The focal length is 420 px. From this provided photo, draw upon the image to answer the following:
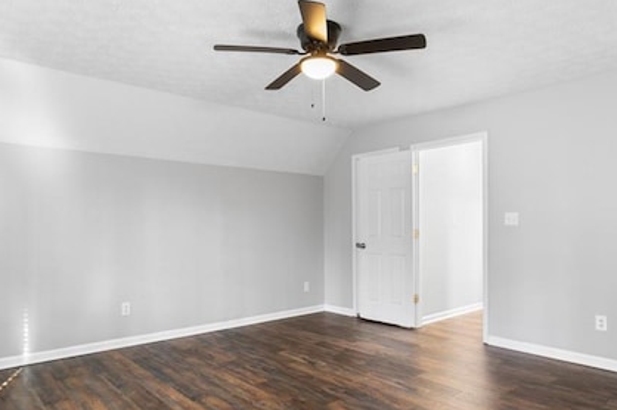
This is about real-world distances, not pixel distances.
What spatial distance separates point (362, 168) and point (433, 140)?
1.10m

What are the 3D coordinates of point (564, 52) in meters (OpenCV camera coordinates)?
(1.89, -1.12, 3.30)

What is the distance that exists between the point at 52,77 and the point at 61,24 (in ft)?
3.03

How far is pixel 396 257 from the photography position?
17.1 ft

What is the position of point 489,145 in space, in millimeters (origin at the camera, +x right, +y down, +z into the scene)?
(1816, -591, 4406)

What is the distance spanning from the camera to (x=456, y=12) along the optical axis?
268 cm

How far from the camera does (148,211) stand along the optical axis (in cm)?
447

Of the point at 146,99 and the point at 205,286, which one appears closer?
the point at 146,99

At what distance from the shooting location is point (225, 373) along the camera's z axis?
3.40 m

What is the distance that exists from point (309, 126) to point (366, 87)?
7.82ft

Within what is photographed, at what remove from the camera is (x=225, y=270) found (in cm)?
505

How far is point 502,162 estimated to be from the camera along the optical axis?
433 cm

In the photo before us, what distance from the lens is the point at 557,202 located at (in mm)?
3971

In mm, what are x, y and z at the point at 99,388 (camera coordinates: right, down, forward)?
(-1588, 1397, 3037)

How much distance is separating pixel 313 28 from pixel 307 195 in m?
3.74

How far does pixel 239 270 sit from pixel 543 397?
3403 millimetres

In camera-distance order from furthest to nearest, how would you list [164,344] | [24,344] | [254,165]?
[254,165], [164,344], [24,344]

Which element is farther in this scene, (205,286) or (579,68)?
(205,286)

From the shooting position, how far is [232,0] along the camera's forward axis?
2.46m

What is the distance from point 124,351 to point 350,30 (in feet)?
11.5

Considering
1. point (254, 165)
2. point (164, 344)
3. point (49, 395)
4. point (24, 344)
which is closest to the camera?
point (49, 395)

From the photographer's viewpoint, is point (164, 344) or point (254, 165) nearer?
point (164, 344)

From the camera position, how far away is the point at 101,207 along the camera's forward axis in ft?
13.6
